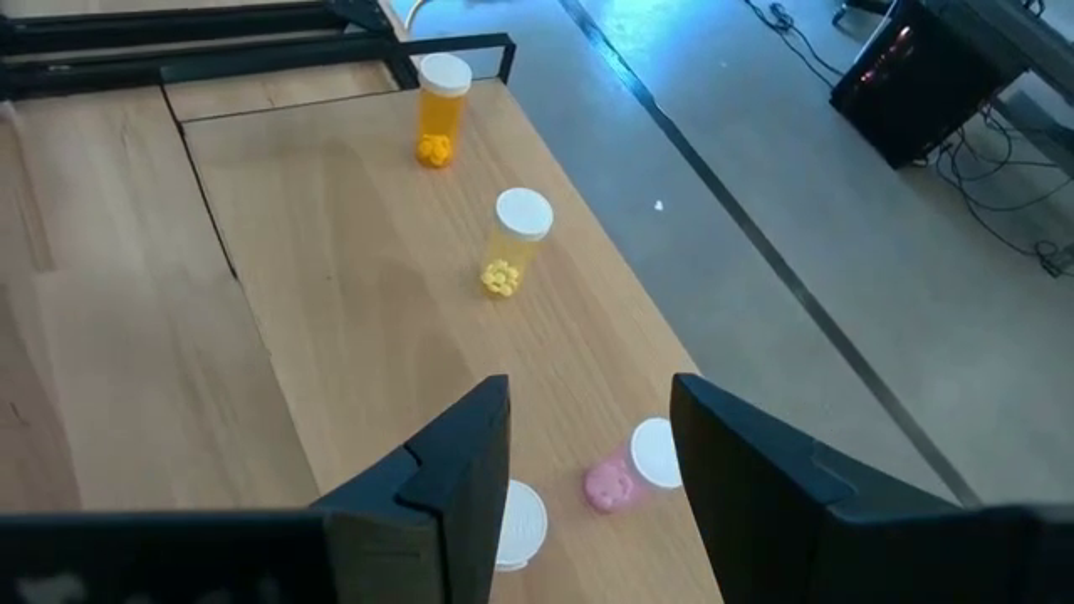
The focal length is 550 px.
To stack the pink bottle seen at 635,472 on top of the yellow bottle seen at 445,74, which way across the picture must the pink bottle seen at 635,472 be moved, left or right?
left
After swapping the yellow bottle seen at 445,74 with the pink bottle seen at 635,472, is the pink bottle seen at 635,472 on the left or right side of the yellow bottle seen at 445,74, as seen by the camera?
left
